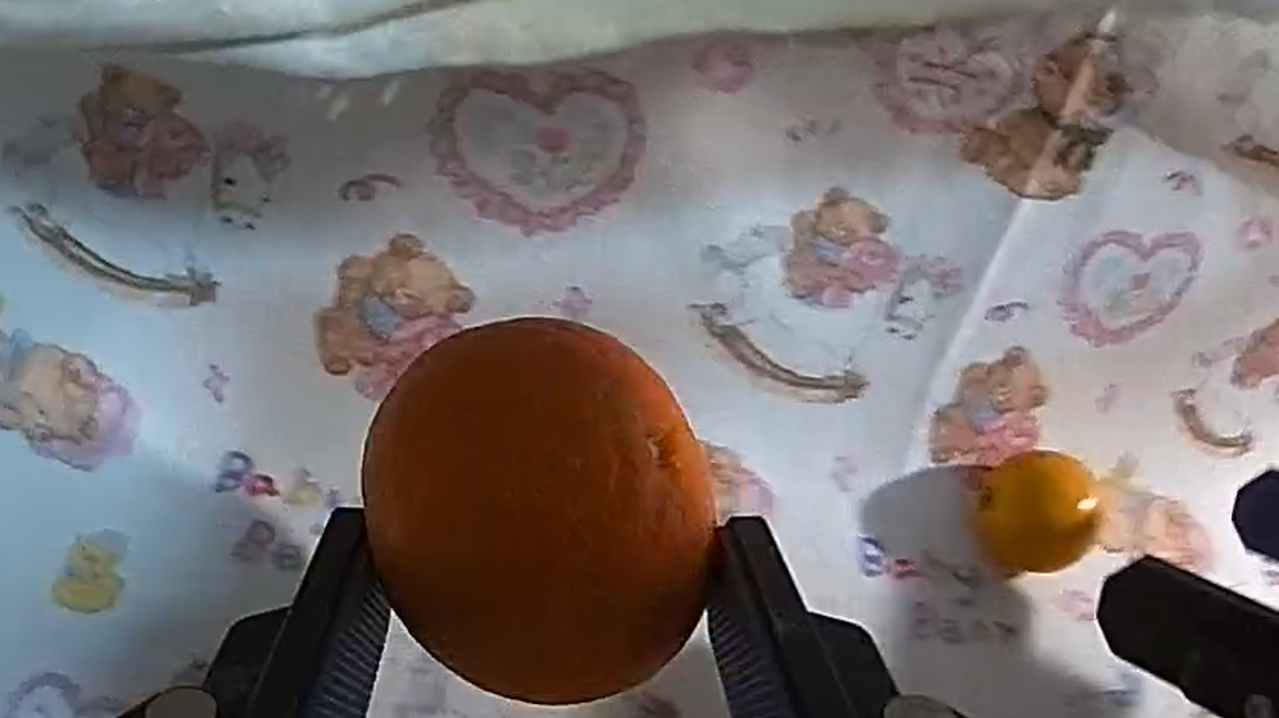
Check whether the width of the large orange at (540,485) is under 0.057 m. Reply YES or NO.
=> YES
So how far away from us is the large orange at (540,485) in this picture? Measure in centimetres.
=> approximately 10.0 cm
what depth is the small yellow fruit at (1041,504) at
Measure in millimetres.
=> approximately 176 mm
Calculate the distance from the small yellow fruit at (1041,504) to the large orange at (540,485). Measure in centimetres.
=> approximately 13.3 cm
